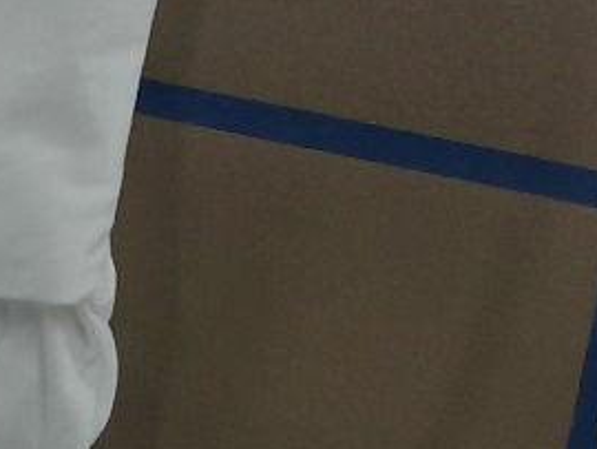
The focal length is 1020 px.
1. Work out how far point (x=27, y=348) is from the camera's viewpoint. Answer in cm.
About 27.4 cm from the camera.
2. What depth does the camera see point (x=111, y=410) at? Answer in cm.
Estimated at 28.5 cm.
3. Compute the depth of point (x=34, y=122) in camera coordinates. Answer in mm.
Around 268 mm.
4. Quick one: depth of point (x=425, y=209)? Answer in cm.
About 28.5 cm.
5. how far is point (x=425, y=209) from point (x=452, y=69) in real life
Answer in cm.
Somewhere around 3.9 cm.
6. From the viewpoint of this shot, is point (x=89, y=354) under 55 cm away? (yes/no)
Yes
